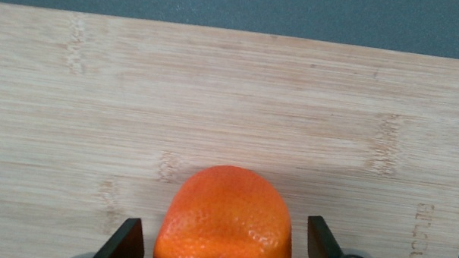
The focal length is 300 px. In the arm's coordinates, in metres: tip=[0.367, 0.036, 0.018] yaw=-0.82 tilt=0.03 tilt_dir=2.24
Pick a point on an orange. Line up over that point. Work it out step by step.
Orange: pixel (223, 248)
Going straight down, the gripper lands at: (226, 237)
Error right in the image ≈ 0.003 m
Error up in the image ≈ 0.015 m (measured parallel to the ground, though from here the point appears below the landing spot)
Image right, in the arm's axes = (cos(yaw), sin(yaw)) = (cos(-0.82), sin(-0.82)) = (0.682, -0.731)
Image up, in the arm's axes = (-sin(yaw), cos(yaw)) = (0.731, 0.682)
Move = error right × image right + error up × image up = 0.003 × (0.682, -0.731) + 0.015 × (0.731, 0.682) = (0.013, 0.008) m
New position = tip + move = (0.367, 0.036) + (0.013, 0.008) = (0.380, 0.044) m
Distance to move = √(0.013² + 0.008²) = 0.015 m
Lined up before moving (within 0.02 m)? 0.015 < 0.02, so yes
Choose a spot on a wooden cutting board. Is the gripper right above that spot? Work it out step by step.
Wooden cutting board: pixel (118, 107)
Going straight down, the gripper lands at: (226, 237)
Error right in the image ≈ -0.062 m
Error up in the image ≈ 0.073 m
Image right, in the arm's axes = (cos(yaw), sin(yaw)) = (cos(-0.82), sin(-0.82)) = (0.682, -0.731)
Image up, in the arm's axes = (-sin(yaw), cos(yaw)) = (0.731, 0.682)
Move = error right × image right + error up × image up = -0.062 × (0.682, -0.731) + 0.073 × (0.731, 0.682) = (0.011, 0.095) m
New position = tip + move = (0.367, 0.036) + (0.011, 0.095) = (0.378, 0.131) m
Distance to move = √(0.011² + 0.095²) = 0.096 m
Lined up (within 0.02 m)? 0.096 ≥ 0.02, so no
